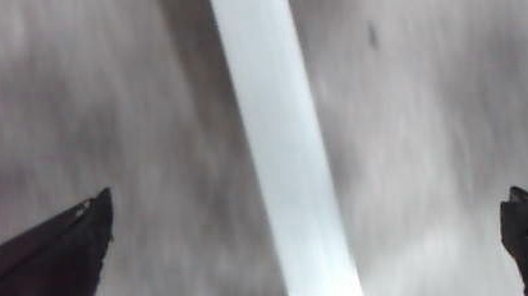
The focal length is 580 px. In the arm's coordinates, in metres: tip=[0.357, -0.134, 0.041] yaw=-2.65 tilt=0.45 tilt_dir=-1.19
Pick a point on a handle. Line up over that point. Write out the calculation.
Handle: pixel (264, 79)
Spot straight below the gripper: (306, 202)
Gap right in the image: about -0.012 m
Gap up in the image: about 0.031 m
Image right, in the arm's axes = (cos(yaw), sin(yaw)) = (cos(-2.65), sin(-2.65)) = (-0.882, -0.472)
Image up, in the arm's axes = (-sin(yaw), cos(yaw)) = (0.472, -0.882)
Move = gap right * image right + gap up * image up = -0.012 * (-0.882, -0.472) + 0.031 * (0.472, -0.882) = (0.025, -0.022) m
Goal = tip + move = (0.357, -0.134) + (0.025, -0.022) = (0.382, -0.156) m
Distance to move = sqrt(0.025^2 + (-0.022)^2) = 0.033 m
Lined up already (within 0.02 m)? 0.033 >= 0.02, so no
